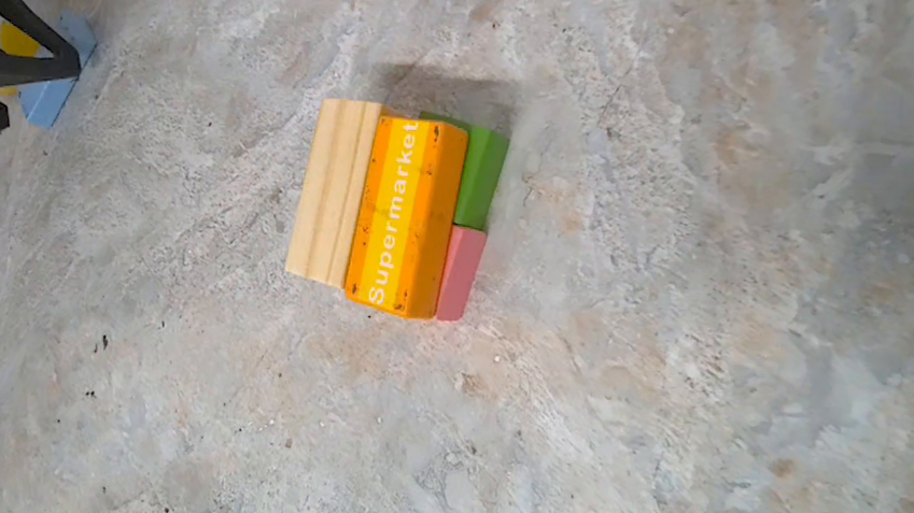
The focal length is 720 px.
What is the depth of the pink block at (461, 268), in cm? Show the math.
True size ≈ 3.0 cm
Opposite edges: (449, 322), (471, 230)
Size in pixels = √((471 − 449)² + (322 − 230)²) = 95 px
Depth = focal length × true size / size in pixels = 720 × 3.0 / 95 = 22.7 cm
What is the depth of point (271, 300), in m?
0.30
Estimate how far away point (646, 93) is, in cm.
21.8
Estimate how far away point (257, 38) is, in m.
0.34
